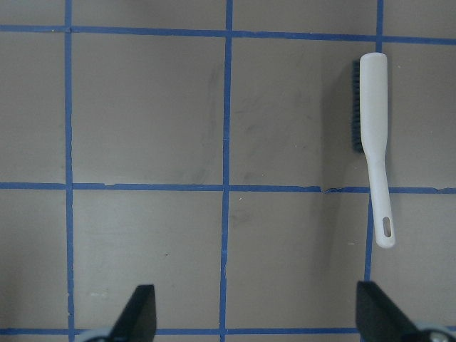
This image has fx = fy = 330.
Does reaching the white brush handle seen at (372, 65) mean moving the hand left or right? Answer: right
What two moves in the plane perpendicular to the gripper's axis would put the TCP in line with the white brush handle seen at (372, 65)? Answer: 19.7 cm to the right; 18.2 cm up
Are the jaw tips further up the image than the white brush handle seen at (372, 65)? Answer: no
